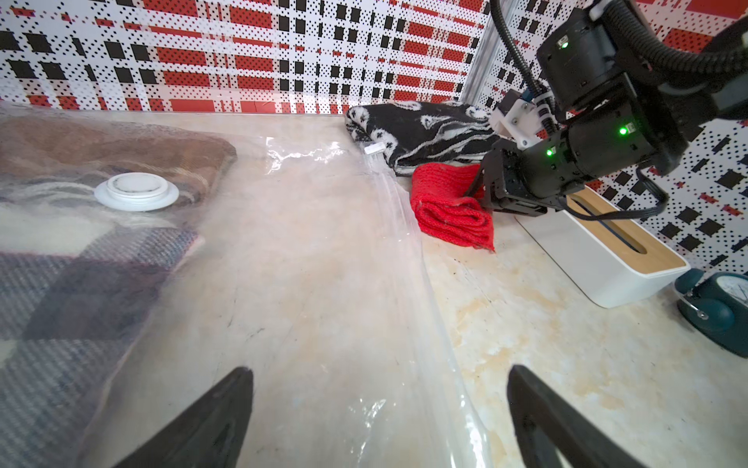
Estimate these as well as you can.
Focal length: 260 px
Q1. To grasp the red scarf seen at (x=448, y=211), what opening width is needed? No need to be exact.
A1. around 92 millimeters

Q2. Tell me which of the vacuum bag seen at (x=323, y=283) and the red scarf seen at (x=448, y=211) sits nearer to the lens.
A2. the vacuum bag

